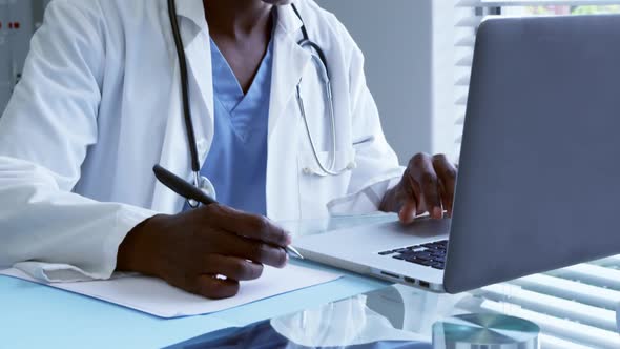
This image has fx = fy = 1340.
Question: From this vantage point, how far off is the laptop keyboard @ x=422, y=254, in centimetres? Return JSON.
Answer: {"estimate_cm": 125.9}

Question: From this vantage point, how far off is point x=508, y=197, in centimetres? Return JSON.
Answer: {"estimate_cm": 110.8}

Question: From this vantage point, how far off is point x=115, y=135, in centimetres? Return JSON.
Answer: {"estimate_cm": 166.1}

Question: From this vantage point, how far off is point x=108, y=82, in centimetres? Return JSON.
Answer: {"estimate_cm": 164.0}

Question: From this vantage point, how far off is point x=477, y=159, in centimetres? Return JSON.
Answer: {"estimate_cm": 108.7}

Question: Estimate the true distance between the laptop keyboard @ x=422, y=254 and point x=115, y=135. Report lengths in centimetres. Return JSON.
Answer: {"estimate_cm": 54.6}

